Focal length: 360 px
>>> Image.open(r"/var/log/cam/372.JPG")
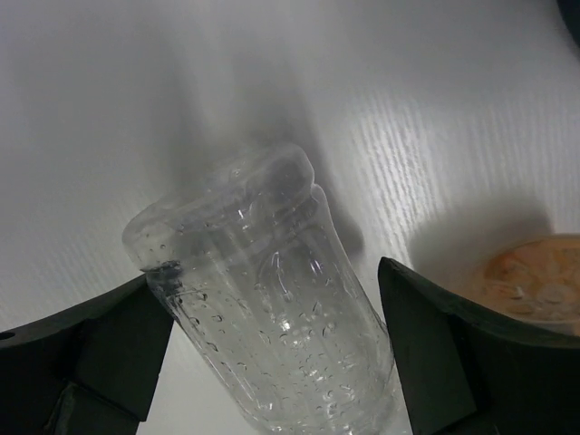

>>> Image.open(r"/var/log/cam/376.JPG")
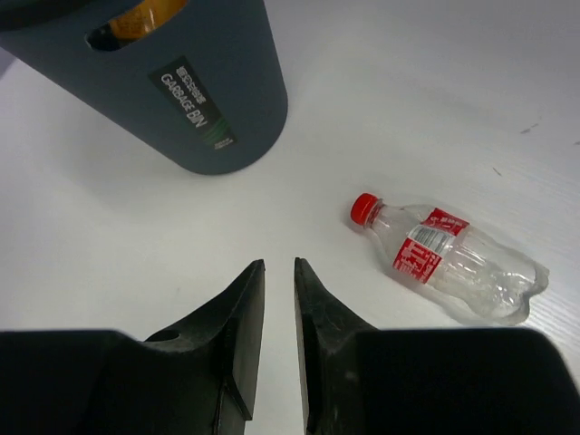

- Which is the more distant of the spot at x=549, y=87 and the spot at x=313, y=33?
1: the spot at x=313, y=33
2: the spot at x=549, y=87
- 1: the spot at x=313, y=33
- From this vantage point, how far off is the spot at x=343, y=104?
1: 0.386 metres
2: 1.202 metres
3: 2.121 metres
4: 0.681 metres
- 1: 0.386 metres
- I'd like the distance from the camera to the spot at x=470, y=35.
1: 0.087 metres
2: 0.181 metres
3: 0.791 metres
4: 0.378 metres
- 4: 0.378 metres
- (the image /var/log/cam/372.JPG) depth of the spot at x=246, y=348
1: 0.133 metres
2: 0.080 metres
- 1: 0.133 metres
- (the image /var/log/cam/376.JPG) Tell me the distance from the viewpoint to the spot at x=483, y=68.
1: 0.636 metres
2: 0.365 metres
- 2: 0.365 metres
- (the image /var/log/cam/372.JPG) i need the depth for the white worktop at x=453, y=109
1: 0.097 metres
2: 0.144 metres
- 2: 0.144 metres
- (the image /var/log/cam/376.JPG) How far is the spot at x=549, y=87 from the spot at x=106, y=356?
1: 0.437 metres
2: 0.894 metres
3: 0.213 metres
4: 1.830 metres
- 1: 0.437 metres
